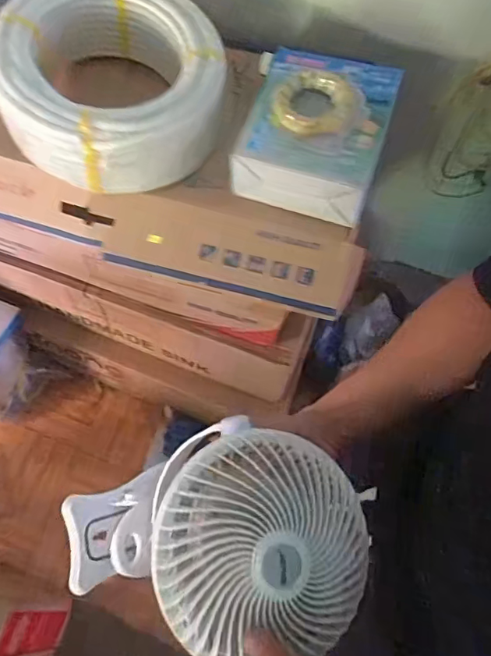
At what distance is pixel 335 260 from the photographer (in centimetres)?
88.0

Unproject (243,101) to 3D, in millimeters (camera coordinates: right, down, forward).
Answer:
(-4, -466, 1001)

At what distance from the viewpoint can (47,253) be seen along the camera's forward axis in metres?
1.080

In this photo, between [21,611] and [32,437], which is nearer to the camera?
[21,611]

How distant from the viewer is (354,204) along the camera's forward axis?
32.04 inches

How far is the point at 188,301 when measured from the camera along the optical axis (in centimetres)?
107.6

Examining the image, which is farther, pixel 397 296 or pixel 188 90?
pixel 397 296

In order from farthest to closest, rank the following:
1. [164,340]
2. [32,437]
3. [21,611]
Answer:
[32,437] > [164,340] > [21,611]

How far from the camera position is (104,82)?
998 millimetres

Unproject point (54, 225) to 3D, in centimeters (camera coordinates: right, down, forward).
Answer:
(-36.1, -19.4, 92.1)

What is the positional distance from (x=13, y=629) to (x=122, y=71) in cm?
108.9

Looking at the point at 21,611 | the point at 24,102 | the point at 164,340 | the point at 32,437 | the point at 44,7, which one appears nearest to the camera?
the point at 24,102

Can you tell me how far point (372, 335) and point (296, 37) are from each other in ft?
2.835

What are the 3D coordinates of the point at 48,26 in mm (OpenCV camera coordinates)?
(-381, -582, 890)

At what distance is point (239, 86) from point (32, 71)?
0.421 meters

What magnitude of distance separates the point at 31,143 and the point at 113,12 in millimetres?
319

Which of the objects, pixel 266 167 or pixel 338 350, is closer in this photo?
pixel 266 167

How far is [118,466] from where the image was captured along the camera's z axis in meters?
1.528

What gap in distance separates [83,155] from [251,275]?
0.341 m

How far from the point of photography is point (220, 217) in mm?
887

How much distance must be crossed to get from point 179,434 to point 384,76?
1.048 meters

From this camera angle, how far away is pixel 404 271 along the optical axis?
1552 millimetres

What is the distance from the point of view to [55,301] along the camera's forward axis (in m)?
1.285
